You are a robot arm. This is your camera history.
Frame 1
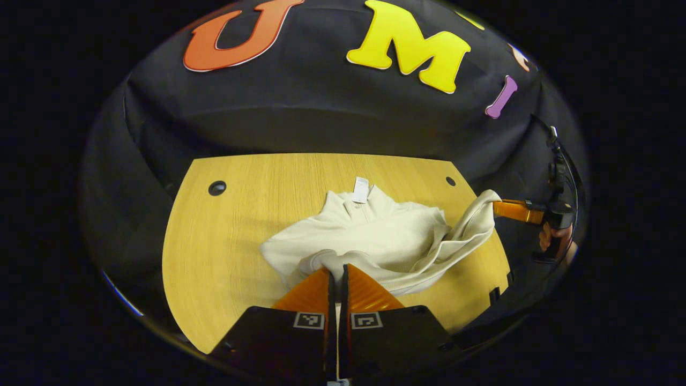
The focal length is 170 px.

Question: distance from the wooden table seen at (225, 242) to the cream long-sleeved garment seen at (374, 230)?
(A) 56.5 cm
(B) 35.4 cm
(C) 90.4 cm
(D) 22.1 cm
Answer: B

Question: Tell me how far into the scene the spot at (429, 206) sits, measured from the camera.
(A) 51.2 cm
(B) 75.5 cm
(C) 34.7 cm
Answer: A

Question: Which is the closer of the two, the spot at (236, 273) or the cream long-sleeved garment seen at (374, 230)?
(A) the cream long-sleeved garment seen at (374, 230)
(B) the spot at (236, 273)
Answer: B

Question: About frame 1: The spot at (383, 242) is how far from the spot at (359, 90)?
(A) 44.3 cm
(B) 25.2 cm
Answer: A

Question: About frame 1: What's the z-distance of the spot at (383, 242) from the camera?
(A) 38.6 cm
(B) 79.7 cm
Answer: A

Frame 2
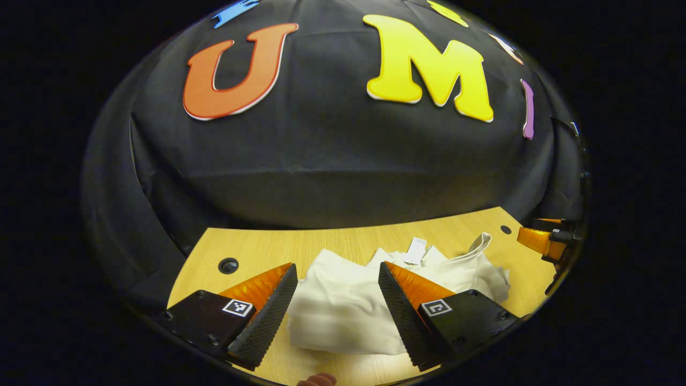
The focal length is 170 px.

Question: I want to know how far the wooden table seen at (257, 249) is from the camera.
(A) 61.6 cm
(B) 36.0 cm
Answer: B

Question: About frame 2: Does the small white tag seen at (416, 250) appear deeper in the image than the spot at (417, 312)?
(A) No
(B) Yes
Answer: B

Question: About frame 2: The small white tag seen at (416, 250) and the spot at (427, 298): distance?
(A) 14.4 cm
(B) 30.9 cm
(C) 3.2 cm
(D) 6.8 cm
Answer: B

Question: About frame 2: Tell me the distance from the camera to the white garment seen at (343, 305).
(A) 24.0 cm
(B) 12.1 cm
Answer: A

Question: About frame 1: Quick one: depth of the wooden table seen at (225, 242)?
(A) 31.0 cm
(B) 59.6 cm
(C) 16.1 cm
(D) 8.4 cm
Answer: A

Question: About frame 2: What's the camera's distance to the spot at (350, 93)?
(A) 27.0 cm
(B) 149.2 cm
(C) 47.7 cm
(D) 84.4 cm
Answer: A

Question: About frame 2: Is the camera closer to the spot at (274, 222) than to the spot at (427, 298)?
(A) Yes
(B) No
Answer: B

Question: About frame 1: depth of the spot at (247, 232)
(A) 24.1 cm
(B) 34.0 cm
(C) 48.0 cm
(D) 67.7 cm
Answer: B

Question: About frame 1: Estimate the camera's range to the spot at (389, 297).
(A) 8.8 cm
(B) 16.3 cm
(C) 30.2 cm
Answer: A

